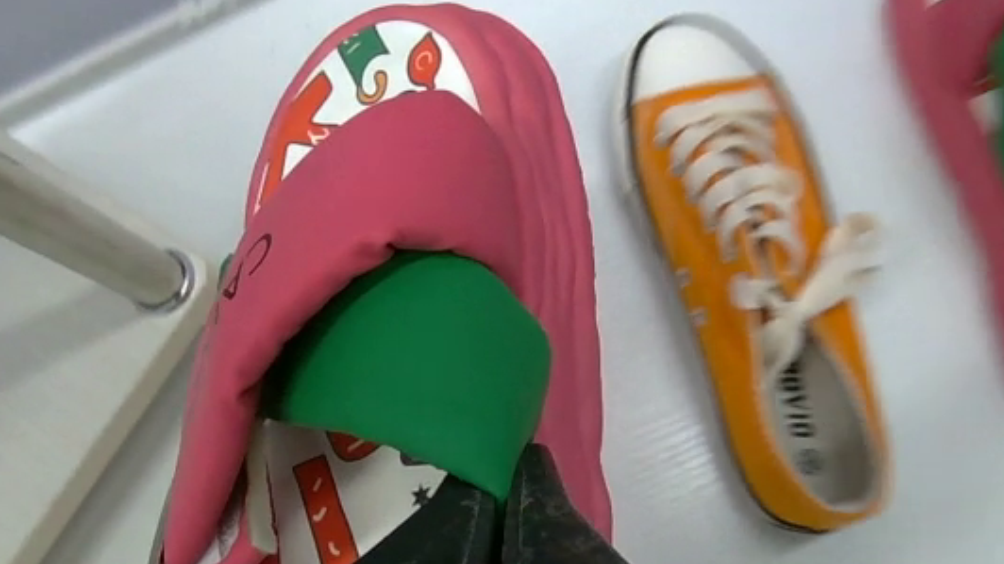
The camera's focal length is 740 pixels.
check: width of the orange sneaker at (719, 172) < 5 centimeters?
No
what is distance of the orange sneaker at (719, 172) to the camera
About 0.307 meters
